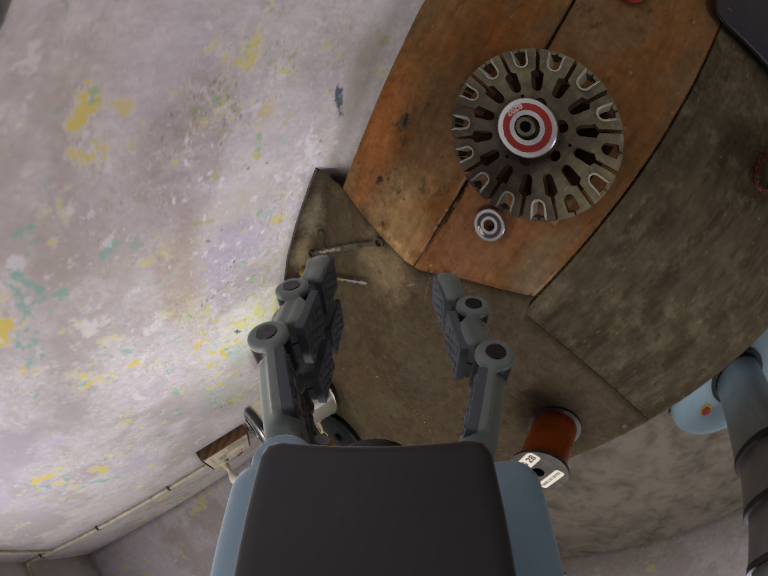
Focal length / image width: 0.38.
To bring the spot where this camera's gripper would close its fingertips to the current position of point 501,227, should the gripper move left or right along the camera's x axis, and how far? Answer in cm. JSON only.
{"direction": "right", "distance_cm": 11.0}

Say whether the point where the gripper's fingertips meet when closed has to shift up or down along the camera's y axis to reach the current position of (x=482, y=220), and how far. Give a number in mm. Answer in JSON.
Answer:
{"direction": "up", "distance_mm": 71}

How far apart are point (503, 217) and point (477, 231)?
30 millimetres

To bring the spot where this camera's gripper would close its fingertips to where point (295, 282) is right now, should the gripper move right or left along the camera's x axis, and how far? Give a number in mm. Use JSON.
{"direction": "left", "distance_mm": 38}

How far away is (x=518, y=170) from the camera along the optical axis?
0.514 ft

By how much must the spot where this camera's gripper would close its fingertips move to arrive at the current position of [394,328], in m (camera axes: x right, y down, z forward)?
(0.014, 0.053, 0.268)

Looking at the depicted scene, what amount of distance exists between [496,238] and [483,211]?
2.9 centimetres

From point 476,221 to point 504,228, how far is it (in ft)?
0.10

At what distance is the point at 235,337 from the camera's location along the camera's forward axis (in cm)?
53.8

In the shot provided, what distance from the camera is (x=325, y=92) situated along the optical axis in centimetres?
28.8

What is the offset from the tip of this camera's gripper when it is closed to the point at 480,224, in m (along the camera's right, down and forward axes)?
(0.094, -0.068, 0.123)

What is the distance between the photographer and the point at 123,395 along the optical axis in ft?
1.15

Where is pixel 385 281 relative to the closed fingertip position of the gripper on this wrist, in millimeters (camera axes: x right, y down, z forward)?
(1, -14, 246)

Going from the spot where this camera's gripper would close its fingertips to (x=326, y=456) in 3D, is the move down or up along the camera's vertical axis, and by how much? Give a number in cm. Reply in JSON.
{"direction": "down", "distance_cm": 1.6}

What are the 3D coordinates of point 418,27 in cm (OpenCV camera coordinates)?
(3.7, -28.3, 22.3)

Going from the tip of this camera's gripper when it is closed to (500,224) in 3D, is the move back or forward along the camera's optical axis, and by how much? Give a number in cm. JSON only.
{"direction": "forward", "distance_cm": 11.0}

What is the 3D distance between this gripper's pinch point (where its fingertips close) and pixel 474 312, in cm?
4.7

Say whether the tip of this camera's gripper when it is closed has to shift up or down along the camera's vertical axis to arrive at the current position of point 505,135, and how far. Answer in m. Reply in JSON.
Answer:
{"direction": "up", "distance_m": 0.092}

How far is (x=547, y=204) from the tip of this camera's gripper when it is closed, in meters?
0.11

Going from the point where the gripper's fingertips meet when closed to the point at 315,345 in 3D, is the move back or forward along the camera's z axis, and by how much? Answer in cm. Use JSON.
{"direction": "back", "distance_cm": 3.9}
